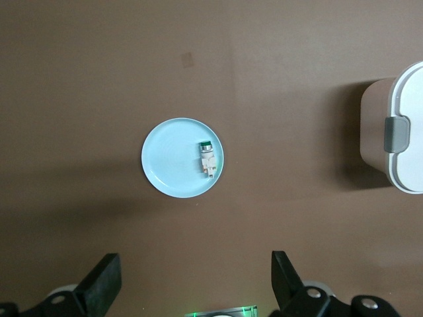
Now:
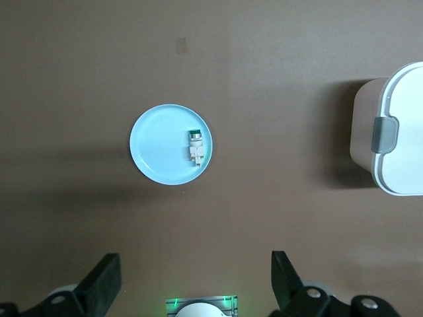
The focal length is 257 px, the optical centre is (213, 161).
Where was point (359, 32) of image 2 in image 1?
[361, 35]
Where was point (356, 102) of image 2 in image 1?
[363, 103]
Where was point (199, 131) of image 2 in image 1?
[209, 143]
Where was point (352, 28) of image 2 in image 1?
[353, 32]
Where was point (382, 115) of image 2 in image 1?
[392, 115]
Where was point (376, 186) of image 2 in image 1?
[391, 186]
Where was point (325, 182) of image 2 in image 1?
[338, 185]
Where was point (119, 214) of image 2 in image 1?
[134, 231]
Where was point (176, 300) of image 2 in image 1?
[195, 314]
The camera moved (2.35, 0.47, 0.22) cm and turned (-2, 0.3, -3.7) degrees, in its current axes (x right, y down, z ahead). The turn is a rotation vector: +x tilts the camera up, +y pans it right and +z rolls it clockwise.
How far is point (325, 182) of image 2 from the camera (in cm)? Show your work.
Match in image 1: (338, 185)
Lens distortion: small
Corrected for the turn = (338, 185) rotated by (2, -0.3, 3.7) degrees = (334, 184)
Disparity in x = 334 - 325 = 9 px, too small to triangulate
Depth ≈ 62.5 cm
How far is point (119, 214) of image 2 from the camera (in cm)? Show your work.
Match in image 1: (134, 231)
Lens distortion: small
Corrected for the turn = (134, 231) rotated by (2, -0.3, 3.7) degrees = (129, 216)
Disparity in x = 129 - 119 = 10 px
Pixels from centre = 129 - 213 = -84 px
Depth = (focal length · move right - pixels from centre · move ahead) / disparity = (257 · 2.35 - (-84) · 0.22) / 10 = (603.95 - (-18.48)) / 10 = 622.43 / 10 = 62.2 cm
